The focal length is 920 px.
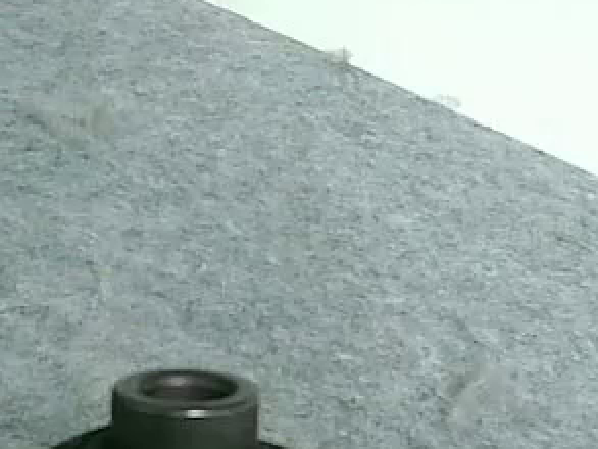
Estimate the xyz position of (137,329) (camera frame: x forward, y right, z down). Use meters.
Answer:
(0.288, -0.051, 0.033)

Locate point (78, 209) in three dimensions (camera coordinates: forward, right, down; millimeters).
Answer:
(333, -81, -6)

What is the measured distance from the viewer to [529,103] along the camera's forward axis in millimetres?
454

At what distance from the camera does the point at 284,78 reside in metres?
0.458

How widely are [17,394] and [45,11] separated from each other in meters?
0.263

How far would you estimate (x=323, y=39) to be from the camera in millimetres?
496

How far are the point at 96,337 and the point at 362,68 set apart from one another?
25.7 cm

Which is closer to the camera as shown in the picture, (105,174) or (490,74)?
(105,174)

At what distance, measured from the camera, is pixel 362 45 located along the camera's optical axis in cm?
48.6

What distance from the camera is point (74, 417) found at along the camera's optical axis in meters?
0.253

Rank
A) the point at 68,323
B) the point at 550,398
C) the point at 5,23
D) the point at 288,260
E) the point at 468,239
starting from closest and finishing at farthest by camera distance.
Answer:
1. the point at 68,323
2. the point at 550,398
3. the point at 288,260
4. the point at 468,239
5. the point at 5,23

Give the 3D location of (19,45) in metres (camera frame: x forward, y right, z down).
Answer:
(0.427, -0.130, -0.083)

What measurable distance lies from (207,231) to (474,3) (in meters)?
0.191

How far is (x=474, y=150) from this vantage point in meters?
0.444

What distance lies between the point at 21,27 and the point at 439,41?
8.00 inches

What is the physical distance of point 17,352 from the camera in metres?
0.268

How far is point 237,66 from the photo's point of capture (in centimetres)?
46.1

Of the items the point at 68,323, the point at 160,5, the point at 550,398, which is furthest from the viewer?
the point at 160,5

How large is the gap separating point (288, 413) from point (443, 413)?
0.168ft

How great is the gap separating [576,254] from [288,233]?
4.83 inches

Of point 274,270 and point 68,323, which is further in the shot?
point 274,270

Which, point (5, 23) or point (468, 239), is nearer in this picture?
point (468, 239)

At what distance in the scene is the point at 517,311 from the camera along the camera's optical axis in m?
0.345
